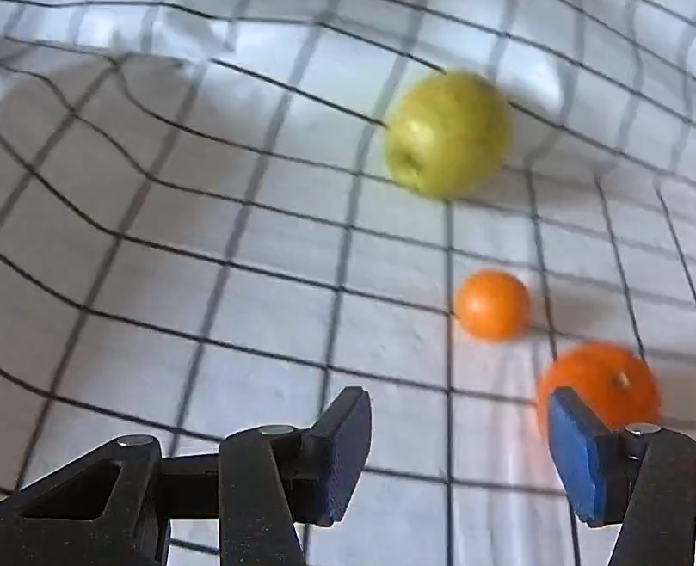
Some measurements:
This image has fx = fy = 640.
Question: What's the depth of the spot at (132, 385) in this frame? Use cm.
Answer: 21.9 centimetres

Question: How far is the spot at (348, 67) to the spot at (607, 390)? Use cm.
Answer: 20.5 centimetres

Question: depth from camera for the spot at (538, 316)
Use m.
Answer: 0.280 metres

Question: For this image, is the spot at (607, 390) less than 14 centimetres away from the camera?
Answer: no

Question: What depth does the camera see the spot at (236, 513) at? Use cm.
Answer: 7.8 centimetres

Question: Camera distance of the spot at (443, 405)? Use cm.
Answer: 24.0 centimetres

